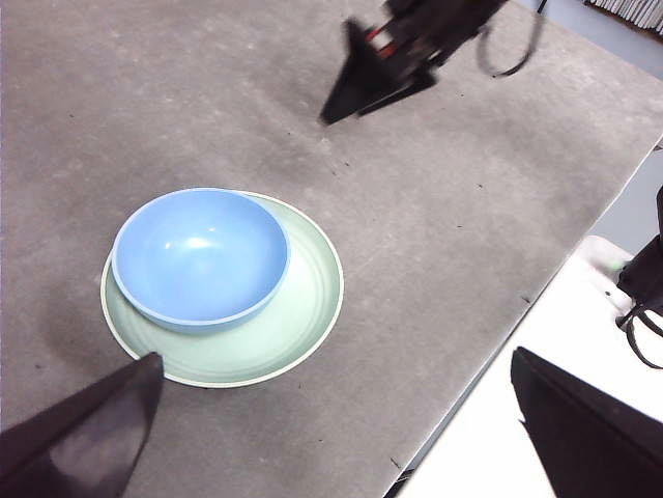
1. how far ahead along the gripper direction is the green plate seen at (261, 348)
about 235 mm
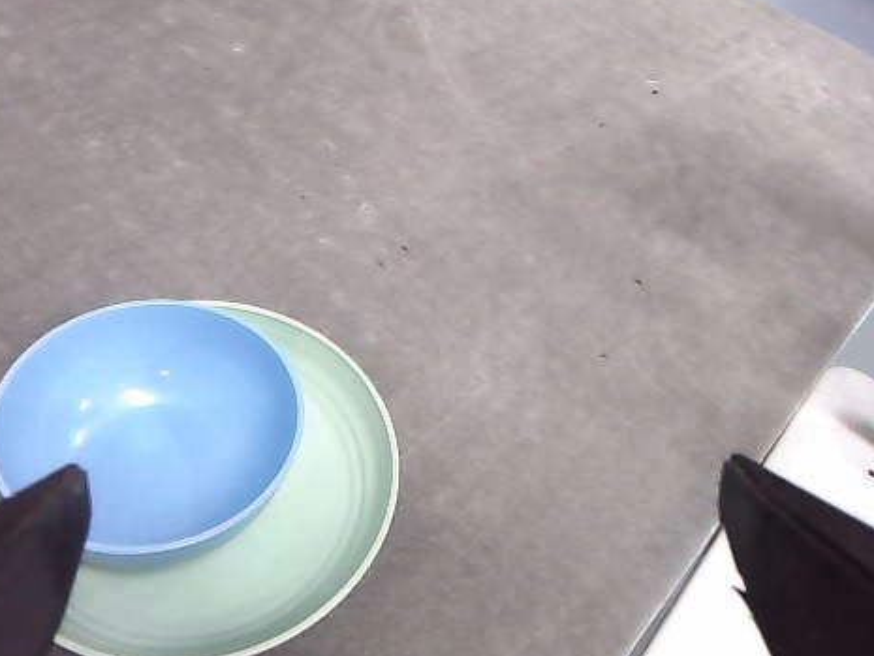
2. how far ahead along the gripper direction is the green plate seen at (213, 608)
about 204 mm
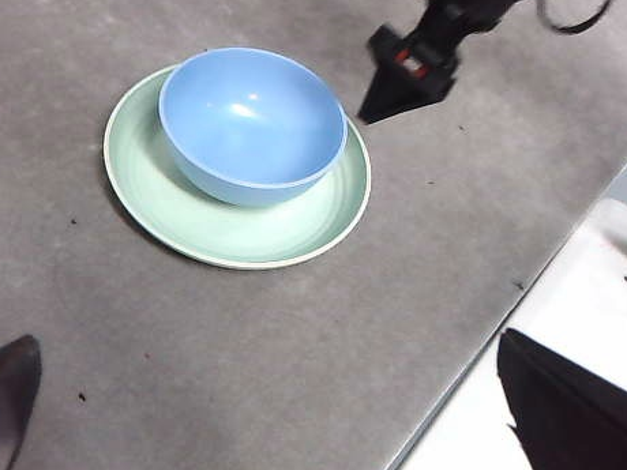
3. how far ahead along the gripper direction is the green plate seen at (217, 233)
about 293 mm
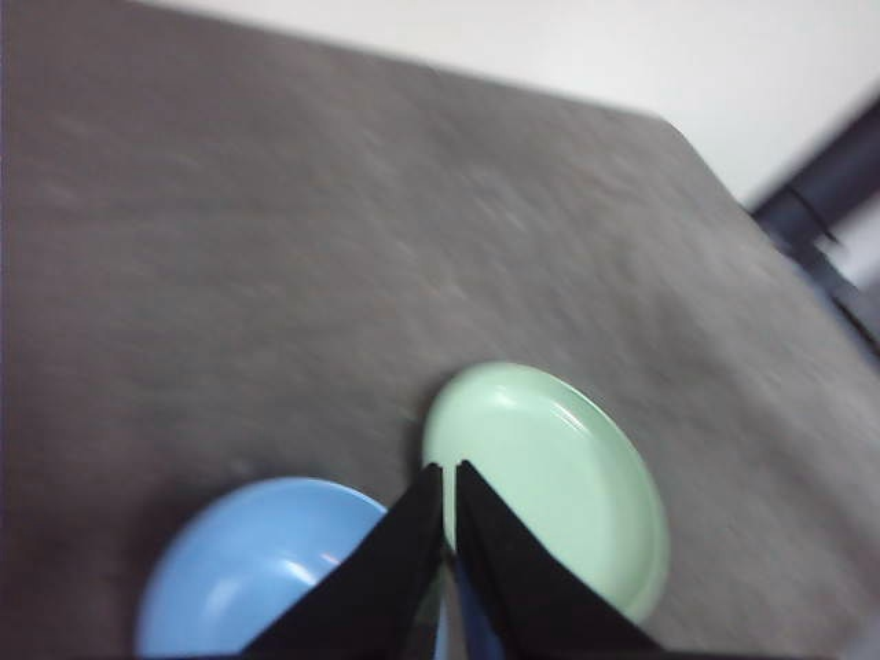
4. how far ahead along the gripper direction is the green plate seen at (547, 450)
about 317 mm
